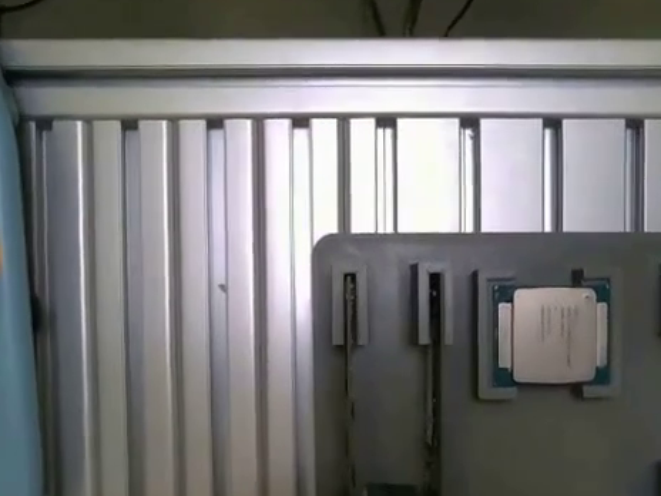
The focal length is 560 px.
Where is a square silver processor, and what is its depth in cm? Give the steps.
Position in the image: (554, 329)
Opposite edges: (499, 336), (597, 336)
Size in the image = 597 - 499 = 98 px
Actual size ≈ 4.4 cm
Depth = focal length * actual size / size in the image = 560 * 4.4 / 98 = 25.1 cm
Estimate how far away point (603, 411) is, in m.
0.26
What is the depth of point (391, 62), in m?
0.26
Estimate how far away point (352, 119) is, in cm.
26.4
